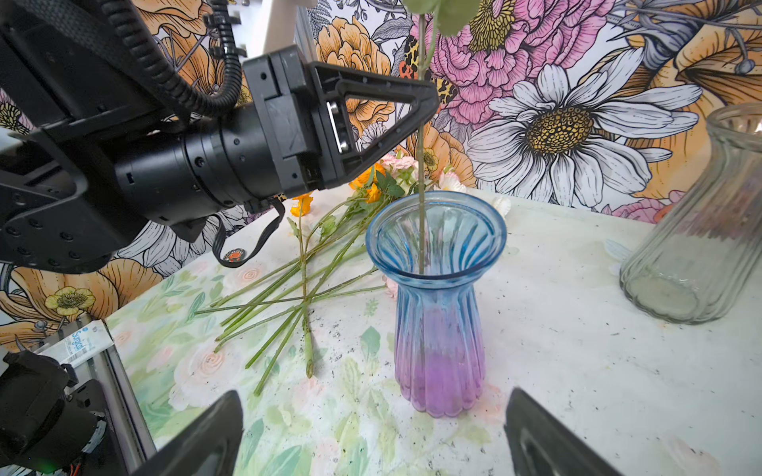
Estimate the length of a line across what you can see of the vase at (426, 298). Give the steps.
Physical size ≈ 21.2 cm
Edge pixels: (410, 402), (443, 191)
Apparent size = √((443 − 410)² + (402 − 191)²) = 214 px
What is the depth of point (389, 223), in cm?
22.5
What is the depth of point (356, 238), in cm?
57.6
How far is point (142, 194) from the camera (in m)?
0.167
